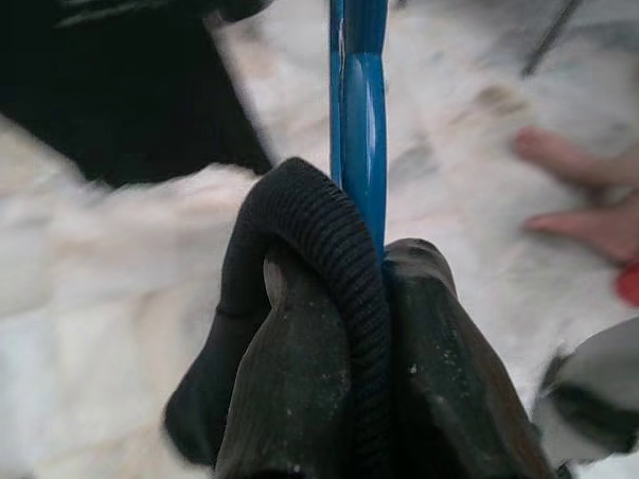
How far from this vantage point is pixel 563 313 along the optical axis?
80.3 cm

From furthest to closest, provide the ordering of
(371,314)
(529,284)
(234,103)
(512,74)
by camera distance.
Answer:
(512,74) → (529,284) → (234,103) → (371,314)

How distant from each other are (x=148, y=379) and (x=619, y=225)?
93.8 cm

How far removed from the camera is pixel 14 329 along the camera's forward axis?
816mm

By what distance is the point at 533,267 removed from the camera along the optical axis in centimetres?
83.6

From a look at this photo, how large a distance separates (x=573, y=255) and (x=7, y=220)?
3.910 feet

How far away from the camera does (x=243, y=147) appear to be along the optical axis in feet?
2.176

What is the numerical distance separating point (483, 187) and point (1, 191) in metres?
1.058

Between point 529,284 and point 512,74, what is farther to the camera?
point 512,74

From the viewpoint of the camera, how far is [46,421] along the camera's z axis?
740 mm

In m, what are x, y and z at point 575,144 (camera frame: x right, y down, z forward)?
(0.587, -0.217, 0.957)

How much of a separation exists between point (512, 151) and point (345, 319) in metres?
0.995

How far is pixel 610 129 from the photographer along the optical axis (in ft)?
3.222

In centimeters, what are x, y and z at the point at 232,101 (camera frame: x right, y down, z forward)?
(-11.4, -18.1, 55.3)

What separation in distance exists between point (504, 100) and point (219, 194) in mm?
700

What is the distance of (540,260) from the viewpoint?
843 mm

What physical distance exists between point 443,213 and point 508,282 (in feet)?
0.609

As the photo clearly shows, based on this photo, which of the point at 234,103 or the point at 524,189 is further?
the point at 524,189

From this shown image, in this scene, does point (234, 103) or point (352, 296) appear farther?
point (234, 103)

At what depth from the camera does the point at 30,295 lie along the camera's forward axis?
2.751 ft

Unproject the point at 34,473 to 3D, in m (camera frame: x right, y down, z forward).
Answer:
(-0.471, 0.386, 0.691)

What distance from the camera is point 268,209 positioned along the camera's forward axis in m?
0.081

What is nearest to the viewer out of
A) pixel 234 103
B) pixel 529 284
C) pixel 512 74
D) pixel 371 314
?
pixel 371 314
